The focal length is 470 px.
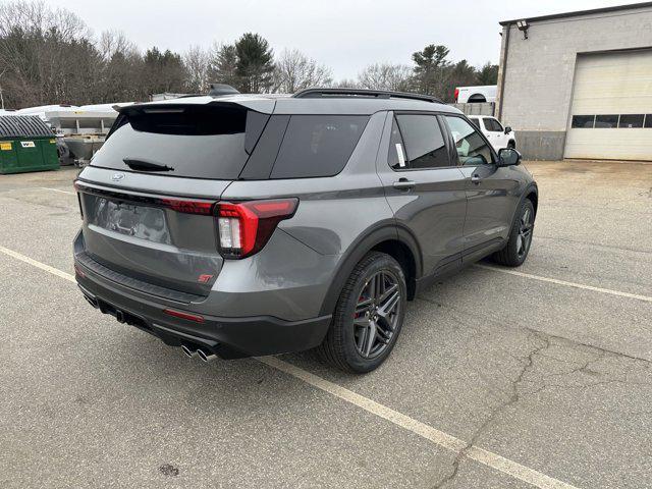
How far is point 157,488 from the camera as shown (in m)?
2.16

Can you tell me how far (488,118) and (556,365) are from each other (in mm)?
14817

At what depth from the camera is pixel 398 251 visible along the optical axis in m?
3.34

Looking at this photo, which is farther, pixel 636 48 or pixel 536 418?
pixel 636 48

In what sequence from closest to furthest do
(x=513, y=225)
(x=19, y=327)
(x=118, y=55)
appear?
1. (x=19, y=327)
2. (x=513, y=225)
3. (x=118, y=55)

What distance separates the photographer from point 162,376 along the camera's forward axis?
10.1 feet

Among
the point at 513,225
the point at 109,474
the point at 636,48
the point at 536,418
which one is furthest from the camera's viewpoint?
the point at 636,48

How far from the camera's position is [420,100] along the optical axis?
12.7 ft

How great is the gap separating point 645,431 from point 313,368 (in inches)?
75.9

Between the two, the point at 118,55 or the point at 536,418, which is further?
the point at 118,55

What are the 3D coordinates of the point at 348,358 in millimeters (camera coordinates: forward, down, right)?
(2912, 698, 141)

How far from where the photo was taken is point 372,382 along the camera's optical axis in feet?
9.96

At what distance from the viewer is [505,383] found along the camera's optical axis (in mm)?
3020

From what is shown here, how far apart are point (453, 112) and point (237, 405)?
296cm

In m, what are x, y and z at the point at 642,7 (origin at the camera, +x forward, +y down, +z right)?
(16.00, -7.99, 10.68)

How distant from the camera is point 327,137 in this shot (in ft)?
9.14

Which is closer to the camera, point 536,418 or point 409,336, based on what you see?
point 536,418

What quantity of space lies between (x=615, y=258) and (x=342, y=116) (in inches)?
186

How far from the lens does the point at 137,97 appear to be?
46750 mm

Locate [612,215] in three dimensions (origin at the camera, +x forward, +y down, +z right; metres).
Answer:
(8.83, -0.54, 5.34)

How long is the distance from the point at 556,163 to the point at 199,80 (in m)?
43.4

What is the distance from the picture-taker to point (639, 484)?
2.18 meters

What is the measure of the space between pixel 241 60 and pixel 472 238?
4989 cm
